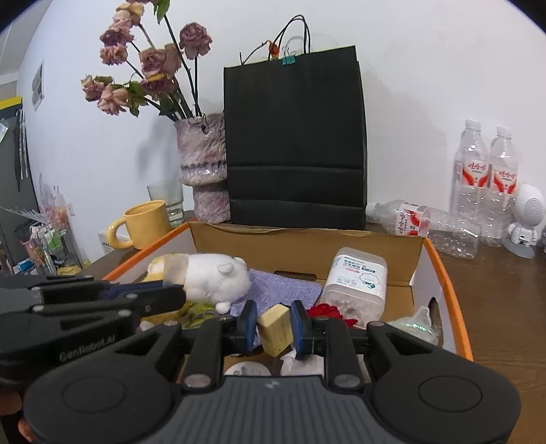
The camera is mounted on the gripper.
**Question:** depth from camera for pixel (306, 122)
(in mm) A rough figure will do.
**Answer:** About 373 millimeters

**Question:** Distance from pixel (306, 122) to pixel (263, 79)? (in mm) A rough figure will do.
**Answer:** About 114 millimeters

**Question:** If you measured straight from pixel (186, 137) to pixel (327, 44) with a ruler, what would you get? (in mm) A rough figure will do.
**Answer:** About 346 millimeters

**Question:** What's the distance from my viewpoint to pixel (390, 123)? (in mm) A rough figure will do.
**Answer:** About 407 millimeters

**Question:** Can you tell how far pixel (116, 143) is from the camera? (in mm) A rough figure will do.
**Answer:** About 764 millimeters

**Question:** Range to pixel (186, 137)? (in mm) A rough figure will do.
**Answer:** About 464 millimeters

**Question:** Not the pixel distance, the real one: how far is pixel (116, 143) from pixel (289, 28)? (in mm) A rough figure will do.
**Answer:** About 734 millimeters

